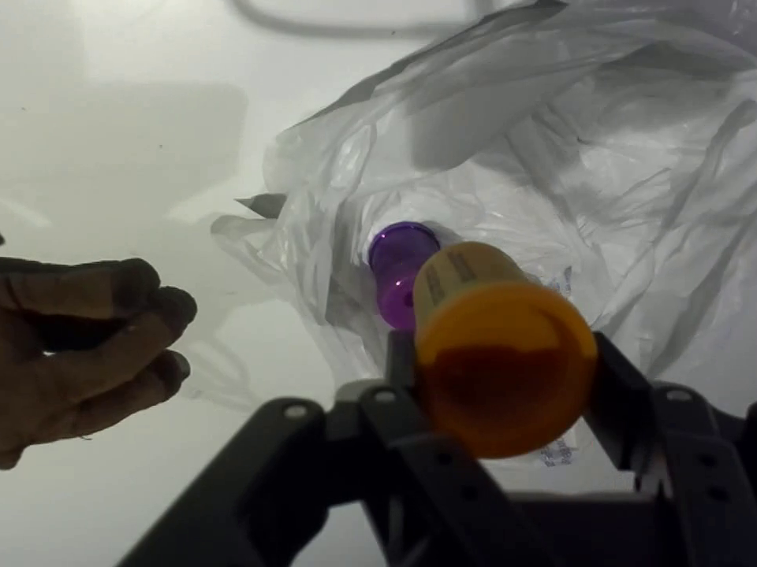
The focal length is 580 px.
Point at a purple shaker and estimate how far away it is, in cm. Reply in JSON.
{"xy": [405, 245], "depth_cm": 34.2}
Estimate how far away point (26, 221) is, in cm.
33.0
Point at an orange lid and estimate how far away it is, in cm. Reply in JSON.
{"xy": [503, 341], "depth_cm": 15.0}
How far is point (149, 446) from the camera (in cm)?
45.0
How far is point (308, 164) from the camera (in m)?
0.28
